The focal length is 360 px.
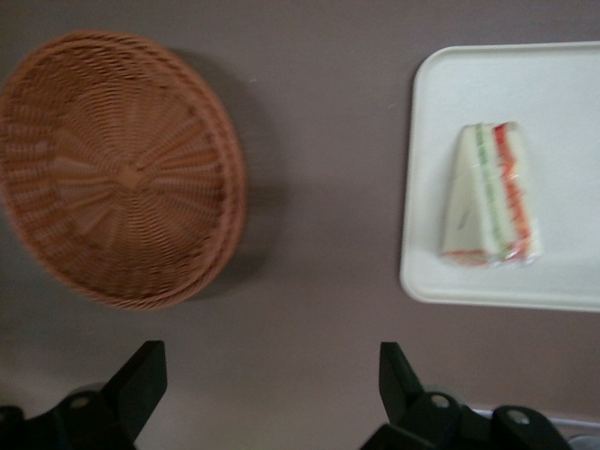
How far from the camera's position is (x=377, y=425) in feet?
1.581

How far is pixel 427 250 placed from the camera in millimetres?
405

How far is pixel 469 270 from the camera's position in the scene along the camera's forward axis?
0.405 meters

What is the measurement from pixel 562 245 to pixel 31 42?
625 mm

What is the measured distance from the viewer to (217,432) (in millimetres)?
526

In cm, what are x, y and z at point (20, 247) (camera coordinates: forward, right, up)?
(48.6, -38.0, -2.4)

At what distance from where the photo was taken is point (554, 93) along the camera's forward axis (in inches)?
13.67

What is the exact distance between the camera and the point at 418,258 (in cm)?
40.9

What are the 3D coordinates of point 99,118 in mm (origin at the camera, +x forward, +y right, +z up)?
(409, -229, 126)

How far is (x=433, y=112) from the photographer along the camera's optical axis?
1.203 feet

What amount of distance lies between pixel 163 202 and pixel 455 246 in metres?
0.334

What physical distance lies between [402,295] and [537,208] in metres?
0.170

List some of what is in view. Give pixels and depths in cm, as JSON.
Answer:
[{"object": "sandwich", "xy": [487, 197], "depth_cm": 34.1}, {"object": "tray", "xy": [562, 84], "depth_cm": 34.4}, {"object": "basket", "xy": [112, 170], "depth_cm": 42.3}]

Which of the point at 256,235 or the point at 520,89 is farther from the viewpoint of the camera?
the point at 256,235

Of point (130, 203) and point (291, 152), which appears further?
point (130, 203)

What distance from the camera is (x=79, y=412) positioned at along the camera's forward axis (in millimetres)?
99

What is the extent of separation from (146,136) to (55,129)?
4.42 inches

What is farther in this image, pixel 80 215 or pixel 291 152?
pixel 80 215
